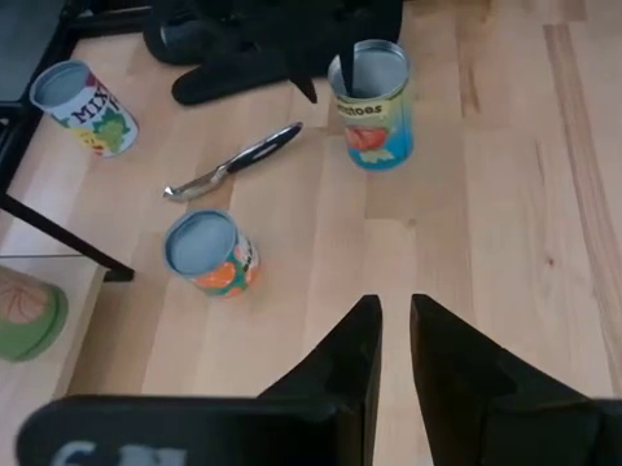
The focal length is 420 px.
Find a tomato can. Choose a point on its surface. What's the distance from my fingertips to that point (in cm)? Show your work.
Where the fingertips would meet: pixel (392, 310), depth ≈ 11.0 cm
Tomato can: pixel (377, 111), depth ≈ 34.3 cm
Ahead = object depth − fingertip depth = 34.3 − 11.0 = 23.3 cm
Right of the fingertips ≈ 1.0 cm
Down from the fingertips ≈ -12.2 cm
Distance = √(ahead² + right² + down²) = √(23.3² + 1.0² + (-12.2)²) = 26.3 cm
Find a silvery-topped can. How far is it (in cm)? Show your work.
Position in the image: (69, 92)
Edge pixels: (66, 129), (106, 88)
Size in the image = √((106 − 66)² + (129 − 88)²) = 57 px
True size ≈ 5.9 cm
Depth = focal length × true size ÷ size in the image = 420 × 5.9 ÷ 57 = 43.5 cm
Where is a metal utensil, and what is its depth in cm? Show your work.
Position in the image: (196, 188)
Edge pixels: (169, 198), (298, 134)
Size in the image = √((298 − 169)² + (198 − 134)²) = 144 px
True size ≈ 15.0 cm
Depth = focal length × true size ÷ size in the image = 420 × 15.0 ÷ 144 = 43.8 cm
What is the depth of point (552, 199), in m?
0.374
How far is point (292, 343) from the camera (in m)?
0.355
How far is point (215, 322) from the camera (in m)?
0.374
